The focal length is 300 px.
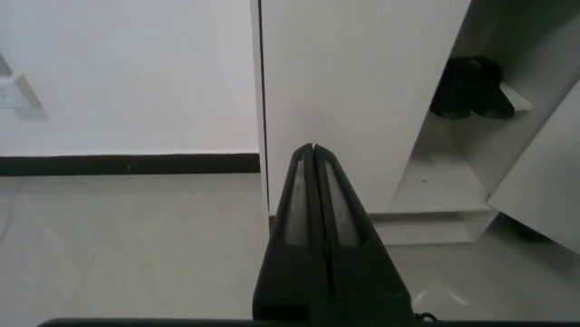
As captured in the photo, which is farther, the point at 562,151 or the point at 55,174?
the point at 55,174

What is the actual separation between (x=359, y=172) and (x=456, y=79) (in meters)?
0.254

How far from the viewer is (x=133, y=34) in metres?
0.570

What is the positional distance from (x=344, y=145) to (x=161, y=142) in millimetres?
501

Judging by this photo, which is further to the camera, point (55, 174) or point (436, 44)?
point (55, 174)

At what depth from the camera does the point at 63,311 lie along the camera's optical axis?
0.566m

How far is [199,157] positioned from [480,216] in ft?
2.188

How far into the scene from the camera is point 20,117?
0.679m

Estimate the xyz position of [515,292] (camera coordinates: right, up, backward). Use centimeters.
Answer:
(46.2, -25.4, -60.7)

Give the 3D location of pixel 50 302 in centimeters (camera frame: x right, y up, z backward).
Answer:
(-46.7, -26.3, -57.6)

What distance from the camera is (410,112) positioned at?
0.408 metres

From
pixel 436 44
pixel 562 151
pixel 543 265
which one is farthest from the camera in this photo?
pixel 543 265

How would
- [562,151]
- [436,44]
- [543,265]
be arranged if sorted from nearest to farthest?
[436,44], [562,151], [543,265]

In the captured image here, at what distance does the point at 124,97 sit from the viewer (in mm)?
658

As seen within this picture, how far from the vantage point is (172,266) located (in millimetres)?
625

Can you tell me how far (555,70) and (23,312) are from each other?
1020 mm

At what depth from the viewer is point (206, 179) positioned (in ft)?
2.570

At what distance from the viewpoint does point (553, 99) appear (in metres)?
0.462

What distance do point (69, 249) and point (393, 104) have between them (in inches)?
28.62

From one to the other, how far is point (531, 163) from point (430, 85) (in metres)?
0.271

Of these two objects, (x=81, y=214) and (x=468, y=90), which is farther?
(x=81, y=214)

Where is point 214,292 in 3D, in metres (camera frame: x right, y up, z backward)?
(-0.150, -0.248, -0.588)

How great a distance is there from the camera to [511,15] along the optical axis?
54.5cm
